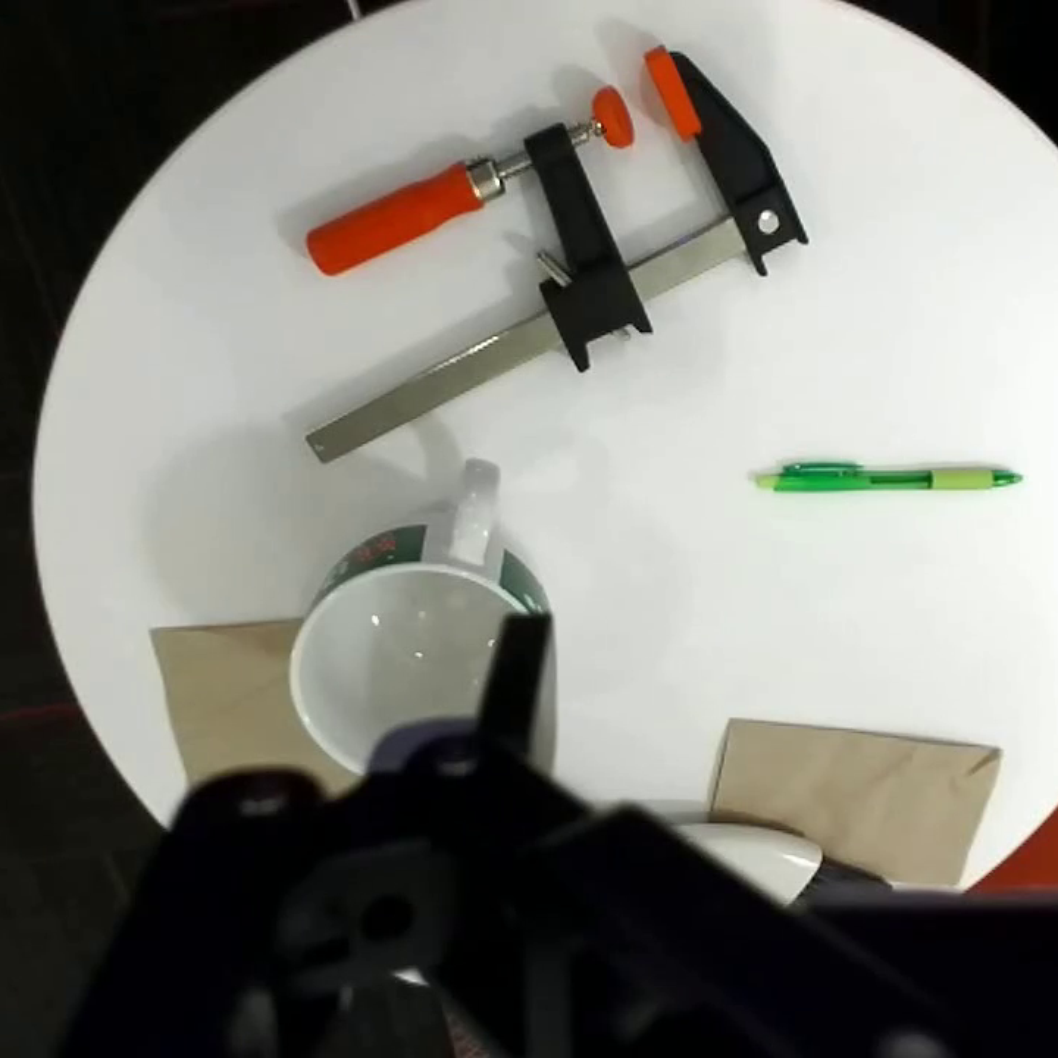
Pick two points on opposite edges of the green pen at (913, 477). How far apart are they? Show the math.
True size ~ 13.8 cm
Opposite edges: (756, 477), (1021, 477)
Apparent size = 1021 - 756 = 265 px
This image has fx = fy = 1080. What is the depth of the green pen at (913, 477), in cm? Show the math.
Distance = focal length * true size / apparent size = 1080 * 13.8 / 265 = 56.2 cm
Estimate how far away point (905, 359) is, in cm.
53.5
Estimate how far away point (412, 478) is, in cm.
54.3
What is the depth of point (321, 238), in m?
0.479
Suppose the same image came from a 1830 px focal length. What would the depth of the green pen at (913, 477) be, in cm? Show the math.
Distance = focal length * true size / apparent size = 1830 * 13.8 / 265 = 95.3 cm
